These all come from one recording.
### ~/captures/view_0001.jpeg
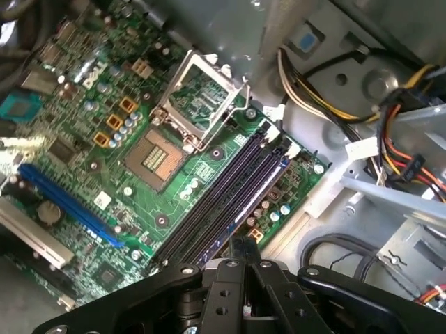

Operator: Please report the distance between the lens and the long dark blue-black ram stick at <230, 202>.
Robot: 8.9 in, roughly.
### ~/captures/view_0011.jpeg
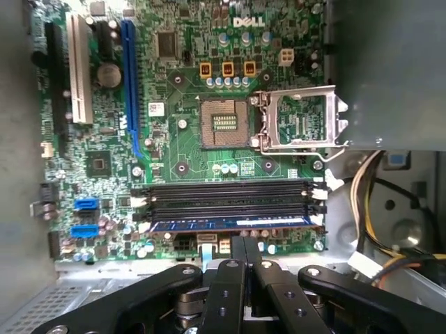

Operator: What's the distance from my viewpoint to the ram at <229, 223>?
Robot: Roughly 8.9 in from the viewpoint.
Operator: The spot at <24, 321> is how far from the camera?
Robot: The camera is 7.6 in from the spot at <24, 321>.
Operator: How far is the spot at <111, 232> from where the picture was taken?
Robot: The depth is 9.5 in.
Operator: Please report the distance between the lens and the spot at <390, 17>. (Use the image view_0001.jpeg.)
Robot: The depth is 7.9 in.
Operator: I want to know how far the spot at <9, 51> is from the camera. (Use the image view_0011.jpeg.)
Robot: It's 8.2 in away.
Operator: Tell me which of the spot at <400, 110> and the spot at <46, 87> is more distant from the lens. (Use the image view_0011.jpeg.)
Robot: My answer is the spot at <46, 87>.
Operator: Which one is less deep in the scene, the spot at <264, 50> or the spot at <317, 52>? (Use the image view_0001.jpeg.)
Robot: Should be the spot at <264, 50>.
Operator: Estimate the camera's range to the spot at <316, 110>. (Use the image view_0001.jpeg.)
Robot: It's roughly 9.0 in from the lens.
